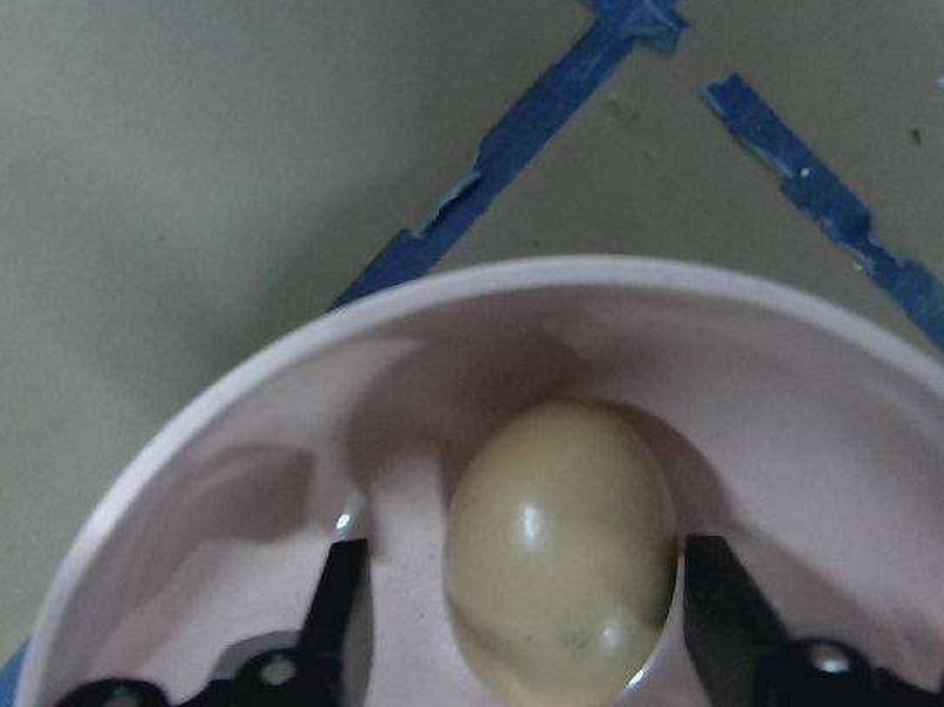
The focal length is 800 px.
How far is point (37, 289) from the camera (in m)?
0.164
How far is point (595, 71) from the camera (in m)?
0.161
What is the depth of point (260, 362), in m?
0.148
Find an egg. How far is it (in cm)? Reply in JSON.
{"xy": [559, 559], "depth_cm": 13.5}
